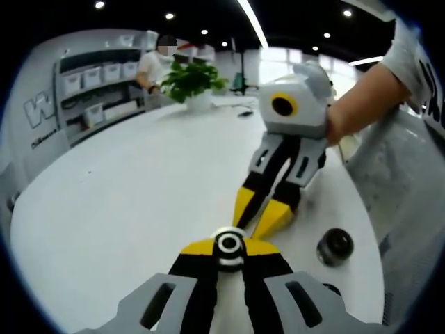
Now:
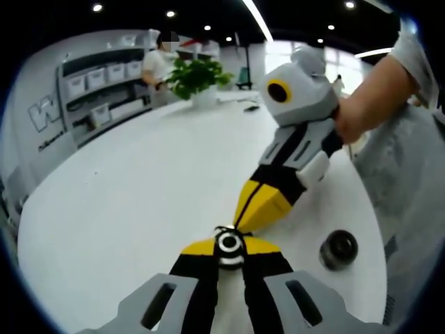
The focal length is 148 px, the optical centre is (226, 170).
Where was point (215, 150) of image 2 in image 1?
[210, 153]
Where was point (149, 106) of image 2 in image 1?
[143, 108]
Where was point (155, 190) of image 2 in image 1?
[151, 190]
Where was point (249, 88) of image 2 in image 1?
[243, 94]
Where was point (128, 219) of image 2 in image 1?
[123, 218]
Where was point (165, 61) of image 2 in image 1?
[161, 64]
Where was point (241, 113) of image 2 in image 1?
[235, 118]
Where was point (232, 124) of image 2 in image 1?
[227, 128]
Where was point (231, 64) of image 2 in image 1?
[226, 69]
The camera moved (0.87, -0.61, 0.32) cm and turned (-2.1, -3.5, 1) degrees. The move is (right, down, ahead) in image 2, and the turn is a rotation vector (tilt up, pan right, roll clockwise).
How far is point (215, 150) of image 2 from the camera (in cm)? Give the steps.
Same point in image 1: (210, 153)
Lens distortion: small
Without the rotation = (210, 153) rotated by (2.1, 3.5, -1) degrees = (219, 148)
Shift in x = 219 − 215 = 4 px, too small to triangulate
Depth ≈ 30.9 cm
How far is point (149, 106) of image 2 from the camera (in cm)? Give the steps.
Same point in image 1: (143, 108)
Lens distortion: too large to triangulate
Depth ≈ 199.6 cm
